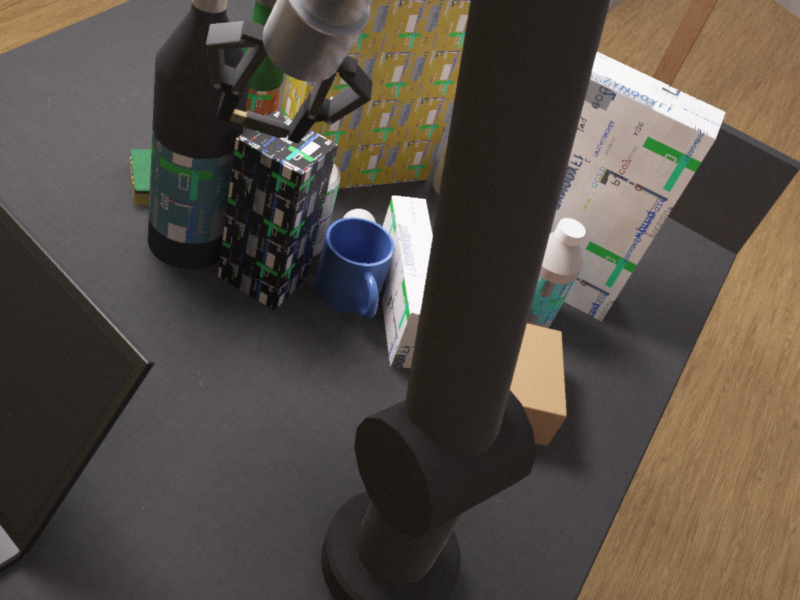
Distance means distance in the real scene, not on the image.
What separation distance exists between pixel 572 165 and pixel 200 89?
406 mm

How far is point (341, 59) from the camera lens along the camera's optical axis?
600 millimetres

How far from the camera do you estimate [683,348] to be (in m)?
1.046

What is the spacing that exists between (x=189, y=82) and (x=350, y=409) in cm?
35.0

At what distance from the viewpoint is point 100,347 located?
25.54 inches

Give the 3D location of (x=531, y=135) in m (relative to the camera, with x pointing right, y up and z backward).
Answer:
(0.068, 0.085, -0.440)

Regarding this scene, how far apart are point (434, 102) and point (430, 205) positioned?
5.39 inches

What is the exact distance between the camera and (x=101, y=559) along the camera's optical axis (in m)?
0.699

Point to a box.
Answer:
[405,275]

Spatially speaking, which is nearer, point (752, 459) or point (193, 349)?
point (193, 349)

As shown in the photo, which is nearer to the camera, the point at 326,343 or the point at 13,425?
the point at 13,425

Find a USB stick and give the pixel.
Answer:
[261, 123]

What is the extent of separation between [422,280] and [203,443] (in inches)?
10.77

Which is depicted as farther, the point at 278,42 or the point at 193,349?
the point at 193,349

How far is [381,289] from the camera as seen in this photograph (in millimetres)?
983

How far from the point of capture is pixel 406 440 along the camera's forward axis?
0.570 meters

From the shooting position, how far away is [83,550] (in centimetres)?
70.1

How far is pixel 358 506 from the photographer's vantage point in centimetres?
75.0

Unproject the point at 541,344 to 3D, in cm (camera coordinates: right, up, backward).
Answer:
(15.1, -4.8, -91.2)
